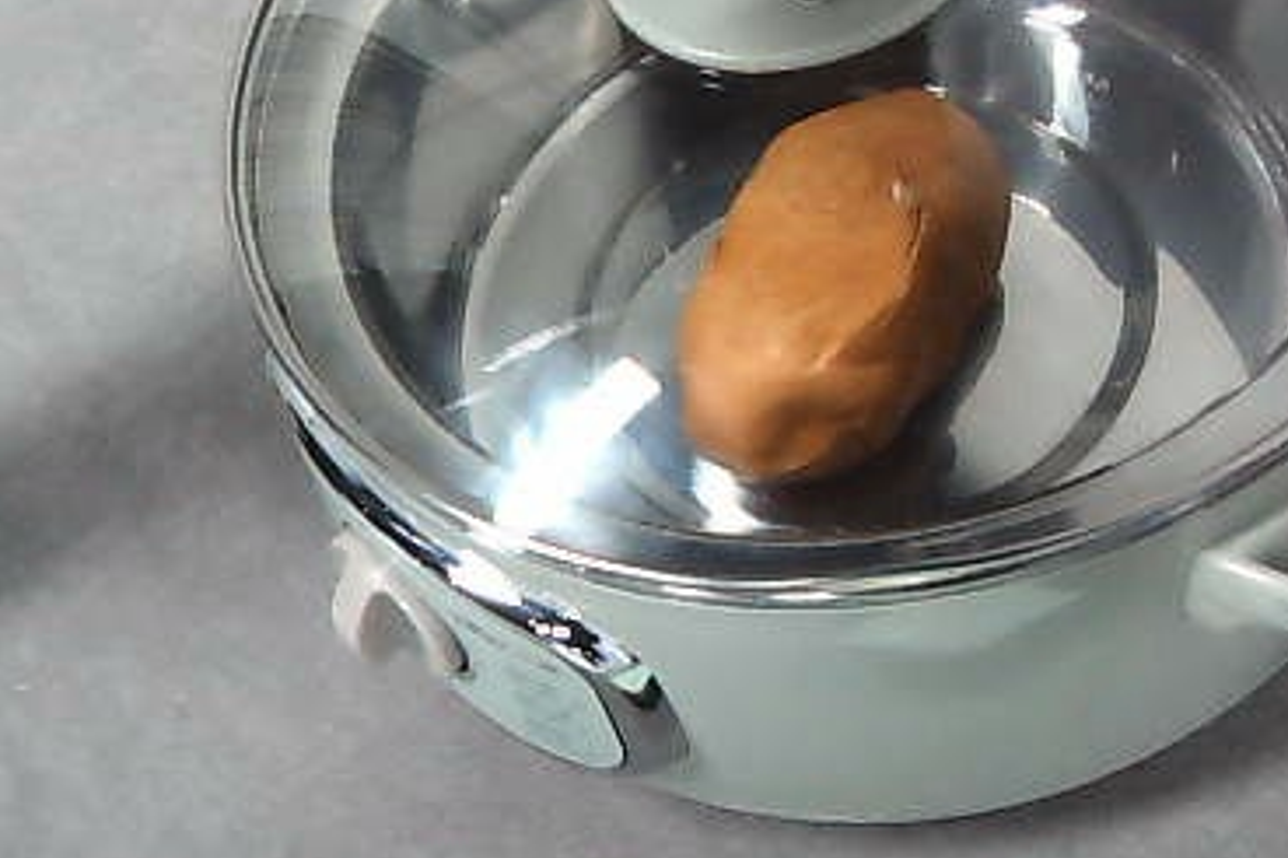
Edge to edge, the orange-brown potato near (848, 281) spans 6 cm.
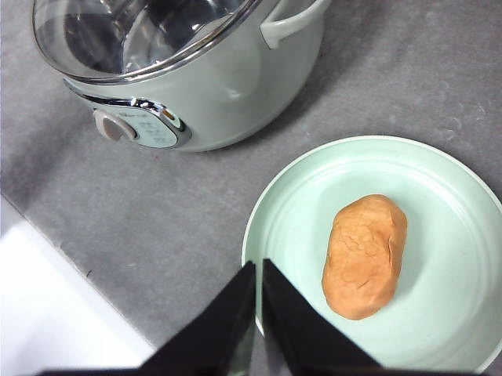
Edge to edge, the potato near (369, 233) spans 5 cm.
